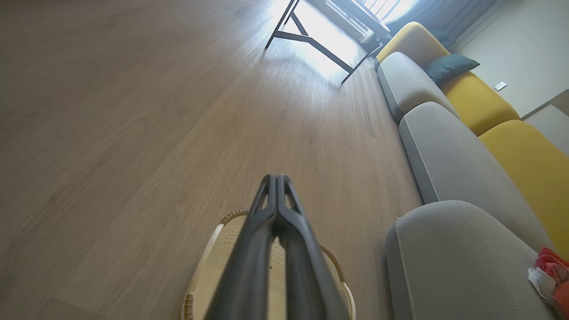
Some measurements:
- straight-line distance the surface at (135, 102) to the surface at (56, 242): 403 millimetres.
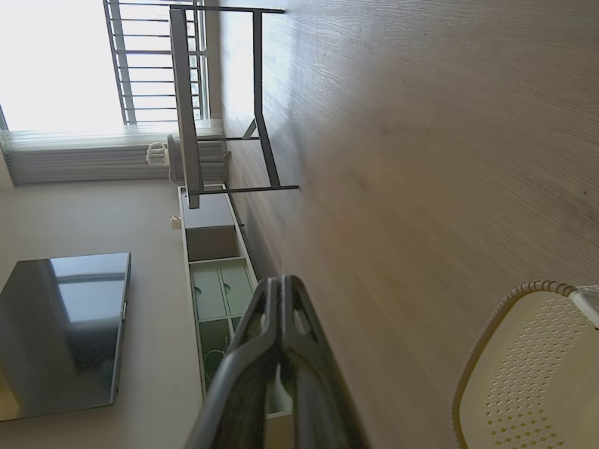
- straight-line distance the surface at (165, 70) to the surface at (1, 260): 2071 millimetres.
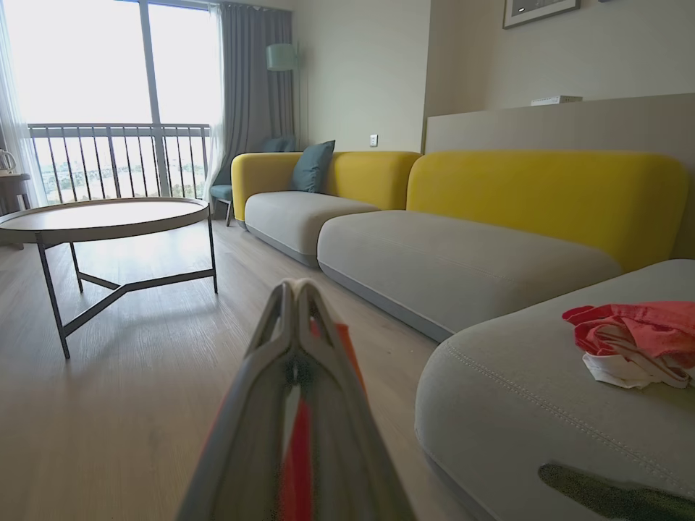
- straight-line distance the surface at (551, 131) to the surface at (84, 92): 3403 millimetres.
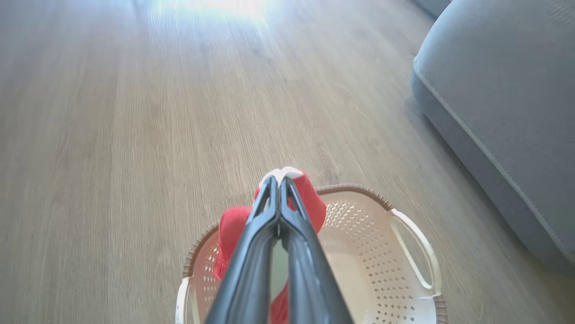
- straight-line distance the surface at (122, 136) to the surface at (497, 108): 799 millimetres.
